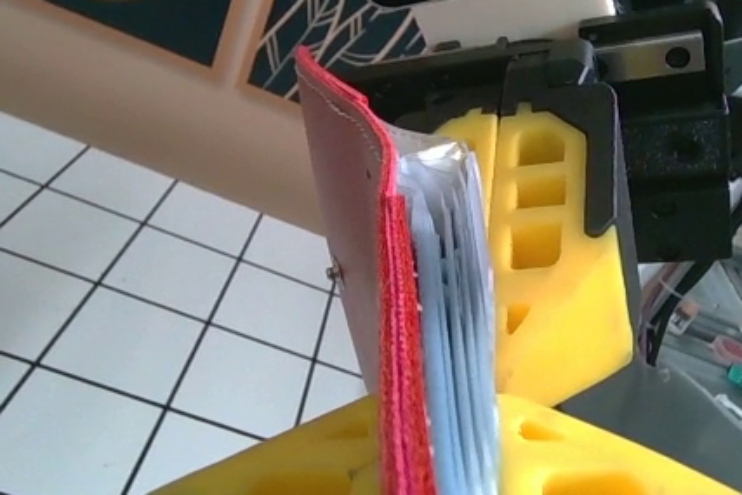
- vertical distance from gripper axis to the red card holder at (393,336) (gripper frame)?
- up 0.023 m
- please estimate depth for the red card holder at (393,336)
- 0.077 m
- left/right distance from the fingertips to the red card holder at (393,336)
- left 0.005 m
